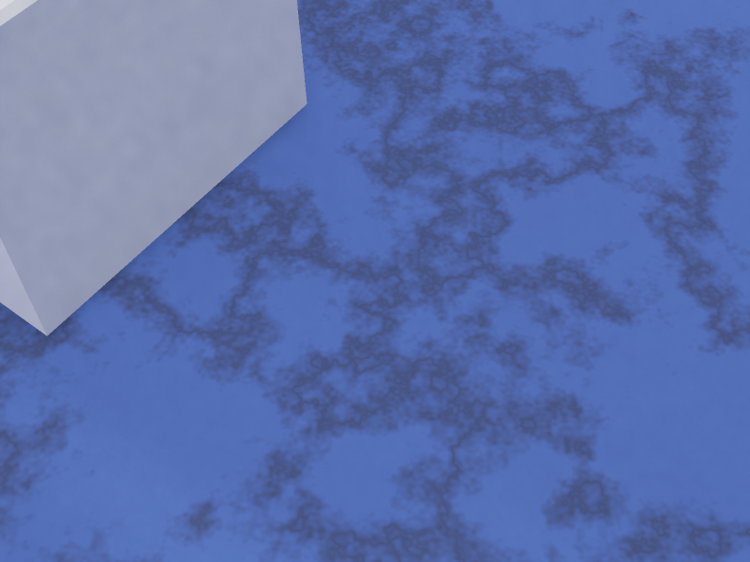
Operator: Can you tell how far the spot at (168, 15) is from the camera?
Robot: 0.289 metres
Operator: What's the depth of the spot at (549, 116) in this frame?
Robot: 0.368 metres
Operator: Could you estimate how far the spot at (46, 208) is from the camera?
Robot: 0.287 metres
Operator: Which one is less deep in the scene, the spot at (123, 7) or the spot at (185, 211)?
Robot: the spot at (123, 7)
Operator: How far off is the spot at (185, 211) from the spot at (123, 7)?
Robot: 0.084 metres
